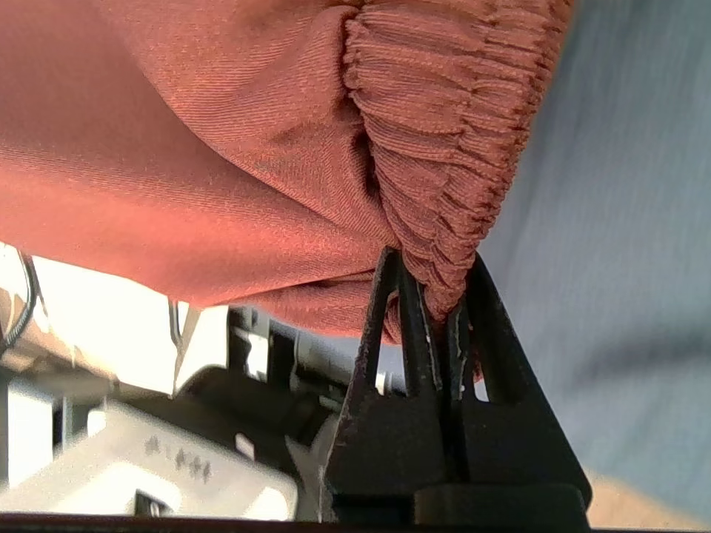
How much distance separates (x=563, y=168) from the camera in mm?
149

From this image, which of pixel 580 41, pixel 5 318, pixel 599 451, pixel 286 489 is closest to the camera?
pixel 580 41

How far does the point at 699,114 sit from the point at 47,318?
142.9 cm

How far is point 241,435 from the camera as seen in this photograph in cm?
42.5

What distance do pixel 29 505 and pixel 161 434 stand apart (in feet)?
0.322

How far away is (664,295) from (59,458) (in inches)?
16.46

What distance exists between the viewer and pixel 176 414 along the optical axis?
1.445 feet

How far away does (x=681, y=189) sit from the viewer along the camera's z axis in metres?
0.136

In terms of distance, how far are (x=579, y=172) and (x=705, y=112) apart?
3.6 cm

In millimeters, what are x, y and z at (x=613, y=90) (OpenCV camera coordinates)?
(75, -51, 134)

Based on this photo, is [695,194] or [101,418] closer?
[695,194]

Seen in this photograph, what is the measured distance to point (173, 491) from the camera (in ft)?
1.222

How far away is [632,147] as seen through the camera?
137 mm

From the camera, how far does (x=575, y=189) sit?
0.150 metres

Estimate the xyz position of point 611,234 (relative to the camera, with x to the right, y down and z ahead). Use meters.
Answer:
(0.083, -0.011, 0.150)

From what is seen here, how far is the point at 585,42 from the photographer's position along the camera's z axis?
0.133m

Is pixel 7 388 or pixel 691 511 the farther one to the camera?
pixel 7 388
